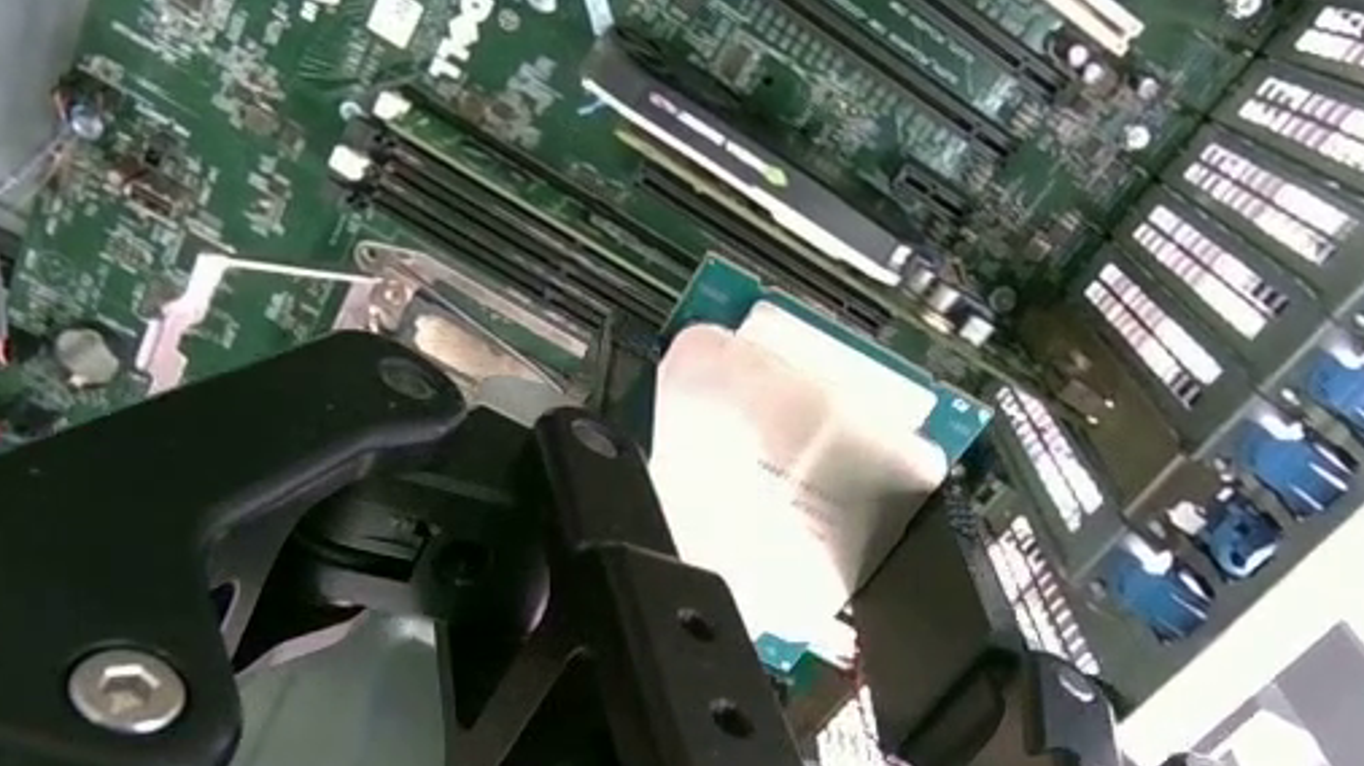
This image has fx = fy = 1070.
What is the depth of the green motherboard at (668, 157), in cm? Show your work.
Real size ≈ 33.0 cm
Endpoints: (63, 157), (1168, 157)
Size in pixels = 1168 − 63 = 1105 px
Distance from the camera = focal length × real size / size in pixels = 1070 × 33.0 / 1105 = 32.0 cm
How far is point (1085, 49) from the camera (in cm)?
29.1
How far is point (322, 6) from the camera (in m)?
0.295
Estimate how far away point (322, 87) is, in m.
0.306
